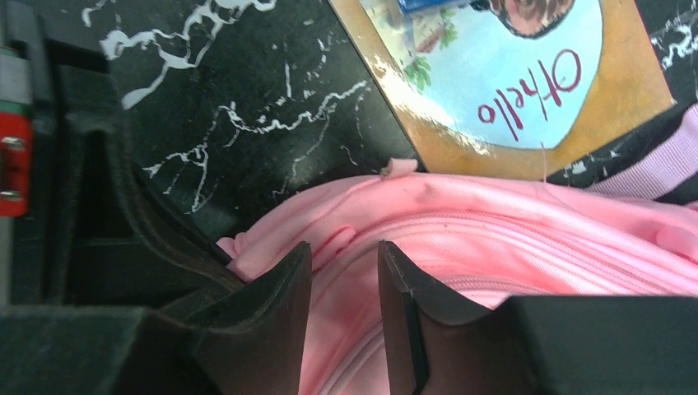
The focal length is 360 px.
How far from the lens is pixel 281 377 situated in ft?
0.276

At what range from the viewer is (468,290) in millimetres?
138

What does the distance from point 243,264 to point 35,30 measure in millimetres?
101

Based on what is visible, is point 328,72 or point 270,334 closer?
point 270,334

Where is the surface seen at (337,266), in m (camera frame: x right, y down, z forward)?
(-0.006, 0.028, 0.157)

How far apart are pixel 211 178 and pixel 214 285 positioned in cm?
9.1

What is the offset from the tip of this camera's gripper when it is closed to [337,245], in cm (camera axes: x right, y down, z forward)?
(0.3, 0.2, 0.5)

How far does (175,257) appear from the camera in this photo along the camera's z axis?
106 mm

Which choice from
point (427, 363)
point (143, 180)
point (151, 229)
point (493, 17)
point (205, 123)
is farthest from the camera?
point (205, 123)

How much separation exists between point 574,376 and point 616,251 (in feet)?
0.481

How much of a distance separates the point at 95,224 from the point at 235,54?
136 mm

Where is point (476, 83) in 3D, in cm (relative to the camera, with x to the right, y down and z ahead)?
(6.6, -6.1, 18.5)

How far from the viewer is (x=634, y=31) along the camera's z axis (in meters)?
0.180

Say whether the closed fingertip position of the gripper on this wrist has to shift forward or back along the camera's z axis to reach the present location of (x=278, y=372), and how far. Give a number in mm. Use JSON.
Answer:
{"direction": "back", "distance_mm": 68}

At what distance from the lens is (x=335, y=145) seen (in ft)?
0.662

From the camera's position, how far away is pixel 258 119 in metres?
0.199

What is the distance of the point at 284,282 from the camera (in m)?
0.096

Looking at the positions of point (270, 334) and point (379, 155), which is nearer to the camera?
point (270, 334)

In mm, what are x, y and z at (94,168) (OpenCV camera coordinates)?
(-54, -7, 75)

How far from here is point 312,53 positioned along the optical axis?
190 millimetres

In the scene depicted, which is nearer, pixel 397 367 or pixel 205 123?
pixel 397 367

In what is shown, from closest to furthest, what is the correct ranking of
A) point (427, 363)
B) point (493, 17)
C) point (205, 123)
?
1. point (427, 363)
2. point (493, 17)
3. point (205, 123)

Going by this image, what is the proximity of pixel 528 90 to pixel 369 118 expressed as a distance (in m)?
0.085

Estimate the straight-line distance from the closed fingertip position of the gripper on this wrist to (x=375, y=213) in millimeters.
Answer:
23

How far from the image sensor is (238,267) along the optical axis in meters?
0.152

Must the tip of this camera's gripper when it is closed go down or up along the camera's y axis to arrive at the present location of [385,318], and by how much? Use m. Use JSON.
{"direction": "down", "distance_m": 0.023}

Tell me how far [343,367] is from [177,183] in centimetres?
14.1
